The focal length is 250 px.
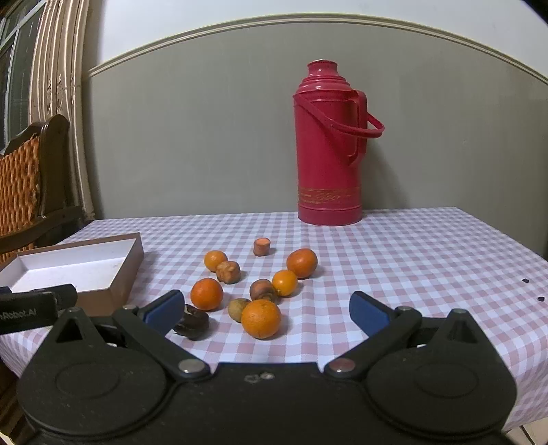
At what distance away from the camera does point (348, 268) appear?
1.171ft

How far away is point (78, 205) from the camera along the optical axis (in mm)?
693

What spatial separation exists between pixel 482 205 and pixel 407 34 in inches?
22.34

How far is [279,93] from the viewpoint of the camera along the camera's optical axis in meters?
0.595

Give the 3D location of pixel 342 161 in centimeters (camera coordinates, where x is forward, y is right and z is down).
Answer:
(49.1, 15.2, -14.3)

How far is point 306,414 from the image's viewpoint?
0.136ft

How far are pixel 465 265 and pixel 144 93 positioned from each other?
2.941ft

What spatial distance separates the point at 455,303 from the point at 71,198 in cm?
104.3

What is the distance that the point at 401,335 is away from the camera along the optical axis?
0.228 feet

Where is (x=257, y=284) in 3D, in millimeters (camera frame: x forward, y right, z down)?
(285, -12, 59)

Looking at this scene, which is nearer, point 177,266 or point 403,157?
point 177,266

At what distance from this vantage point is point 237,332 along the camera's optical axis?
0.244m

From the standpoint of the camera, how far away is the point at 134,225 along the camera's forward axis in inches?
25.60

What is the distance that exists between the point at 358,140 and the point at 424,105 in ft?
1.035

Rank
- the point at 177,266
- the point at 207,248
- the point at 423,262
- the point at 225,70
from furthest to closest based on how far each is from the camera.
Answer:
the point at 225,70, the point at 207,248, the point at 177,266, the point at 423,262

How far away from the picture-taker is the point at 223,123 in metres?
0.638

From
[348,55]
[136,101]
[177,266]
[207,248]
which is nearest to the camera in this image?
[177,266]

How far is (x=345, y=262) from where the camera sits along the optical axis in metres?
0.373

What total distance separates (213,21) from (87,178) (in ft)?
2.219

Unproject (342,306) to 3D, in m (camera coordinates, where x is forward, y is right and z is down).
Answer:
(0.273, 0.085, 0.084)

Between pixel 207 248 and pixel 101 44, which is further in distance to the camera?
pixel 101 44

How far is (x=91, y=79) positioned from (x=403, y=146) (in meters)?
1.046
